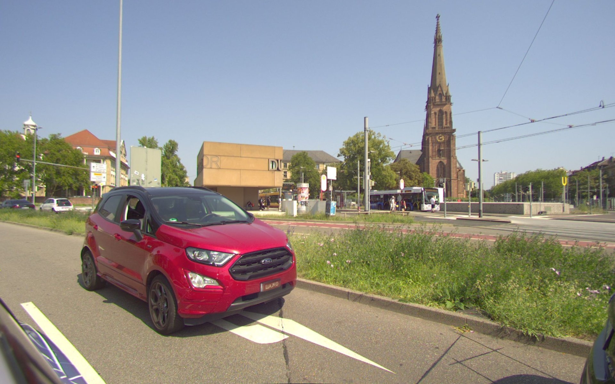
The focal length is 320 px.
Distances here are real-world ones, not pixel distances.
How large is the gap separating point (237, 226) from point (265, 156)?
111 ft

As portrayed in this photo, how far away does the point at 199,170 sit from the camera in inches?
1610

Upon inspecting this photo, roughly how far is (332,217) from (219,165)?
1951 centimetres

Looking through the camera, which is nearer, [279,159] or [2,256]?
[2,256]

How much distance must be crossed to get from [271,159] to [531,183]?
27.6 m

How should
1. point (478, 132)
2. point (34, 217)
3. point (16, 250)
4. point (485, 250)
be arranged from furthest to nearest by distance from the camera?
point (478, 132) > point (34, 217) > point (16, 250) > point (485, 250)

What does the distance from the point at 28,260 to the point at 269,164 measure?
3048cm

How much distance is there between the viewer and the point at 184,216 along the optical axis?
203 inches

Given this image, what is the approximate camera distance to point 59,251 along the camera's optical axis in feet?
29.3

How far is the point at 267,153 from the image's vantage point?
37.5 m

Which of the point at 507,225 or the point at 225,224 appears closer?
the point at 225,224

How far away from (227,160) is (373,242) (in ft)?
99.0

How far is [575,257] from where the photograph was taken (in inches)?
195

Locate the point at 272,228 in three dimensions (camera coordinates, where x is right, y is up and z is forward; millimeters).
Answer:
(-404, -485, 4266)

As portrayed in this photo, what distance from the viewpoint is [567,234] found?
572 inches

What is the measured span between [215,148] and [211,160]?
1.40m

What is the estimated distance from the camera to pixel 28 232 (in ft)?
47.7

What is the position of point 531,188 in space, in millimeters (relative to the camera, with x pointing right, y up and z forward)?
(23412, 275, 32734)

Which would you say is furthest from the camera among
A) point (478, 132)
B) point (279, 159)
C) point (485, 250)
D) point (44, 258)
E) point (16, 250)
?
point (279, 159)

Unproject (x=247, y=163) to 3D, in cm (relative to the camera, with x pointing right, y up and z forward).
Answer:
(-629, 310, 3663)

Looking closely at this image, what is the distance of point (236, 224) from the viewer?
13.6ft

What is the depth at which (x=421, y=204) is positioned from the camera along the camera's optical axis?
37206mm

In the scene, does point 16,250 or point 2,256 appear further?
point 16,250
